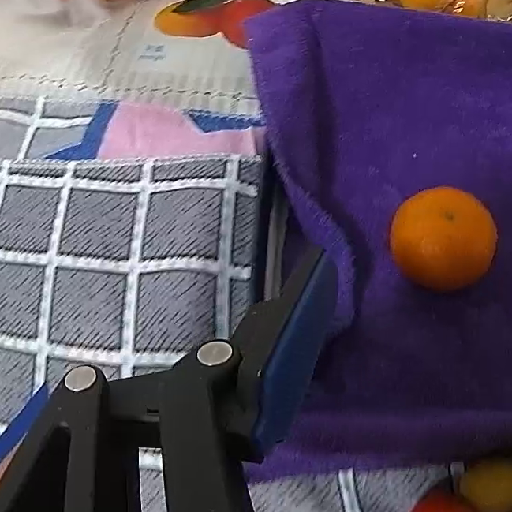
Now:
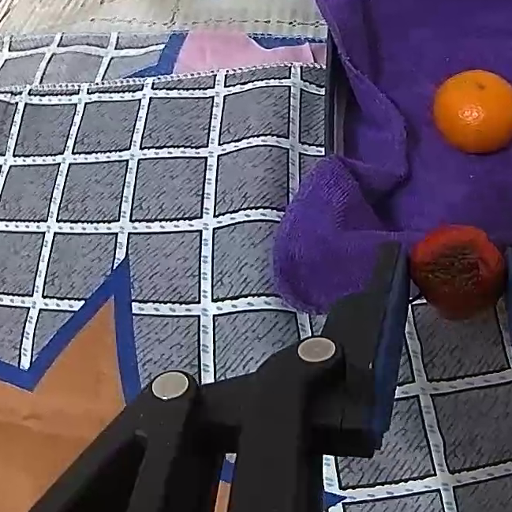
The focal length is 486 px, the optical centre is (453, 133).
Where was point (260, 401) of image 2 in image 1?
on the gripper
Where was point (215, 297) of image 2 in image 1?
hidden
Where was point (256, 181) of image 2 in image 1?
[177, 316]
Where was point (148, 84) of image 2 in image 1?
[70, 169]
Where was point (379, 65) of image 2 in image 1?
[330, 163]
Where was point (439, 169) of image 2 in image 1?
[393, 308]
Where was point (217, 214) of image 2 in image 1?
[137, 348]
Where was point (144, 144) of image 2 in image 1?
[62, 248]
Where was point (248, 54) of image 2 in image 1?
[181, 137]
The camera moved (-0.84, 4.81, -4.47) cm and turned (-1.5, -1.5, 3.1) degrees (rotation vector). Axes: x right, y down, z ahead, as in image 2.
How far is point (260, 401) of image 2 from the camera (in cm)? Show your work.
In image 1: it moves with the camera, so can't triangulate
Estimated depth ≈ 6.0 cm
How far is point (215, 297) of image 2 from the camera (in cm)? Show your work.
In image 1: hidden, so can't triangulate
Estimated depth ≈ 16.7 cm
